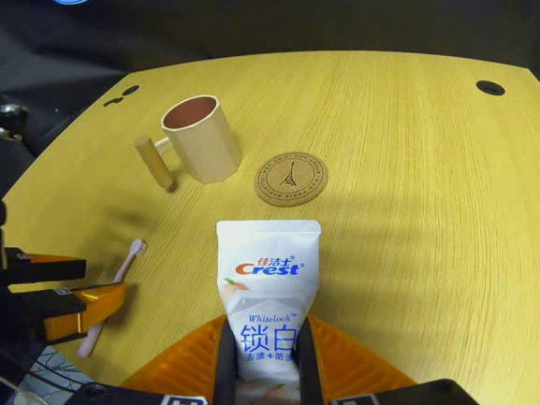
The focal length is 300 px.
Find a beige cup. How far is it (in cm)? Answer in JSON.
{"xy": [201, 138], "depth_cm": 34.7}
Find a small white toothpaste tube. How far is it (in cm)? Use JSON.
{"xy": [268, 260], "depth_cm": 14.0}
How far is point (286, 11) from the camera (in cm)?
51.1
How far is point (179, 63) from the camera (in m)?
0.74
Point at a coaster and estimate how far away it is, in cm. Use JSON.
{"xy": [293, 176], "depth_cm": 36.0}
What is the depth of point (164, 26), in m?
0.61
